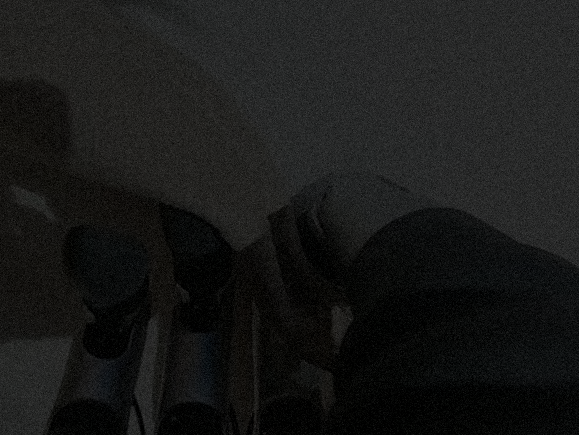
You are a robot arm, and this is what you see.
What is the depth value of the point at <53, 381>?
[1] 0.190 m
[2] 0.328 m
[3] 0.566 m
1
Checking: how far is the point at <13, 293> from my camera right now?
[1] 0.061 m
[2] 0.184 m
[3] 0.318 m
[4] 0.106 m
2
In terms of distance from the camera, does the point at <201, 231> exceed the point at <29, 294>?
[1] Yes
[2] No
2
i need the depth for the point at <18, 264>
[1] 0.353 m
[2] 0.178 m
2
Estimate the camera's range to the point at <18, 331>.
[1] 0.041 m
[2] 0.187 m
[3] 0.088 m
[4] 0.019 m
2
